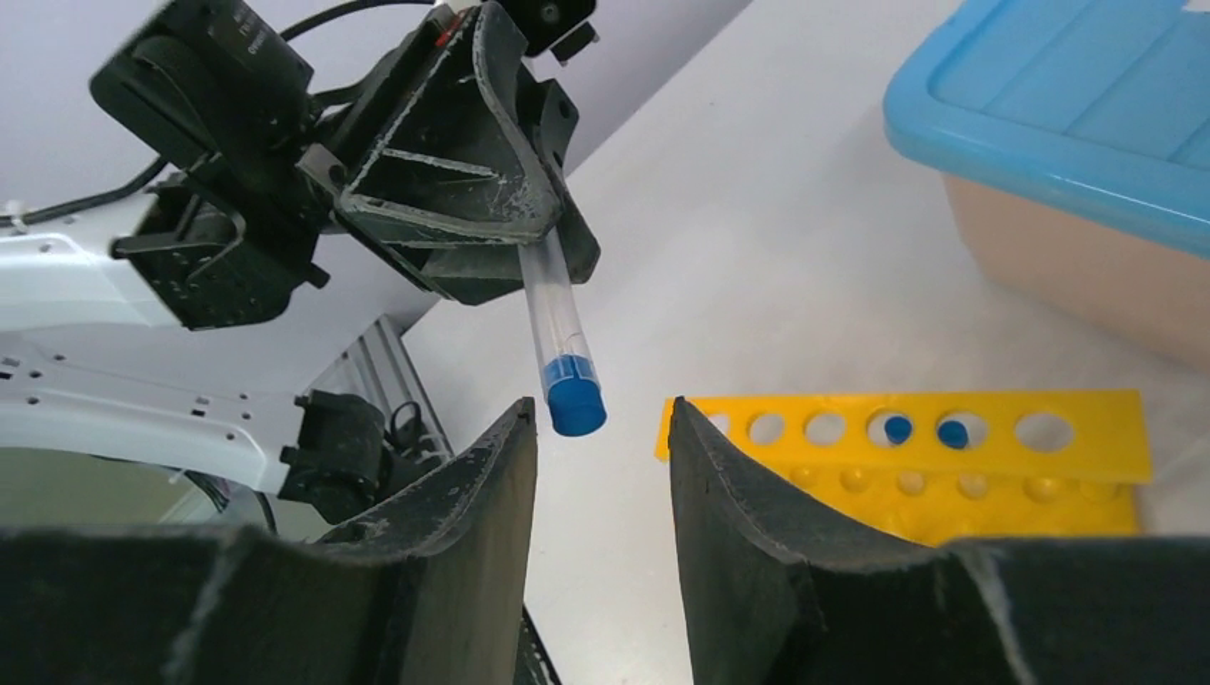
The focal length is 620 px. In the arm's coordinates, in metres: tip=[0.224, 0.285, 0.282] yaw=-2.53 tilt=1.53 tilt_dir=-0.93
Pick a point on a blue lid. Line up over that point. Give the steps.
Blue lid: at (572, 396)
Where the gripper would land: (603, 412)
Gap right in the image ≈ 0.000 m
Gap up in the image ≈ -0.003 m
Image right, in the arm's axes = (cos(yaw), sin(yaw)) = (cos(-2.53), sin(-2.53)) = (-0.819, -0.574)
Image up, in the arm's axes = (-sin(yaw), cos(yaw)) = (0.574, -0.819)
Move = gap right × image right + gap up × image up = 0.000 × (-0.819, -0.574) + (-0.003) × (0.574, -0.819) = (-0.002, 0.002) m
Goal = tip + move = (0.224, 0.285) + (-0.002, 0.002) = (0.222, 0.287) m
Distance to move = √((-0.002)² + 0.002²) = 0.003 m
Lined up to begin with (within 0.02 m)? 0.003 < 0.02, so yes
